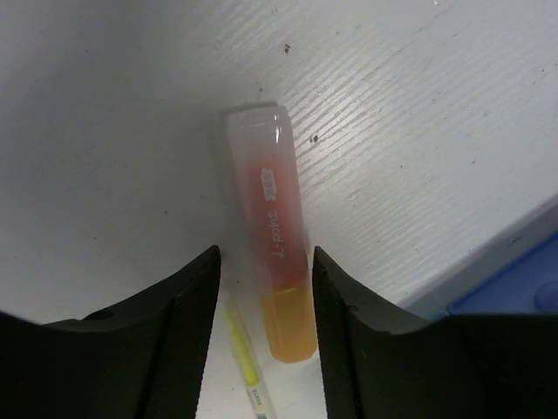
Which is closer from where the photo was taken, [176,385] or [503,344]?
[503,344]

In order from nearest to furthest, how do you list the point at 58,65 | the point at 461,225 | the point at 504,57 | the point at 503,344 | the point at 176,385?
the point at 503,344, the point at 176,385, the point at 58,65, the point at 504,57, the point at 461,225

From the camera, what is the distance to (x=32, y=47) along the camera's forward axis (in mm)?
111

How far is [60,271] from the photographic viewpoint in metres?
0.142

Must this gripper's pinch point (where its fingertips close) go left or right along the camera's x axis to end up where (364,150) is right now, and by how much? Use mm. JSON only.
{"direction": "right", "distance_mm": 42}

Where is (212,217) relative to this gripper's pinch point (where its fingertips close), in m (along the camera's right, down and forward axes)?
(-0.022, -0.015, -0.006)

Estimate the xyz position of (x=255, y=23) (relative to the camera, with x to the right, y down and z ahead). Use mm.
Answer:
(-8, -67, 118)

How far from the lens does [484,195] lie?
0.159 metres

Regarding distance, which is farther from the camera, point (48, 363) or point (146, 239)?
point (146, 239)

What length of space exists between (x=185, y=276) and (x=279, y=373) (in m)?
0.105

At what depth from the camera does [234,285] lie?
157 mm

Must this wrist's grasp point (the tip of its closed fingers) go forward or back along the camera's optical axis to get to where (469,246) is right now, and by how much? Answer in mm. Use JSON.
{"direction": "forward", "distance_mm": 20}

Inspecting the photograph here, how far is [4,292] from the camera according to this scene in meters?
0.142

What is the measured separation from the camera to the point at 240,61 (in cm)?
12.2

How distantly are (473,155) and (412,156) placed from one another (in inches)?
1.16

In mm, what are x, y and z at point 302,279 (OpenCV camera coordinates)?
(10, 28, 146)

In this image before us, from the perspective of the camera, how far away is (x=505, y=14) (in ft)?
0.426

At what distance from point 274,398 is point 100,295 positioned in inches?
4.27

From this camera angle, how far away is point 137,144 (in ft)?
0.419

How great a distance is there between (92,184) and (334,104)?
0.323 ft

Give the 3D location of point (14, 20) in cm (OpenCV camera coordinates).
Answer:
(-8.4, -6.2, 10.8)

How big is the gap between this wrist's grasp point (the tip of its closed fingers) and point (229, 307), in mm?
34

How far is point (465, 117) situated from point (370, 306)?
10.4 centimetres

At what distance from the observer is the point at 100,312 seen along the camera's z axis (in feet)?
0.259

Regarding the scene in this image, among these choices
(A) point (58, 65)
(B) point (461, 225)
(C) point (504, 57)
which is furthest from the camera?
(B) point (461, 225)

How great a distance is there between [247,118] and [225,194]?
0.032 metres
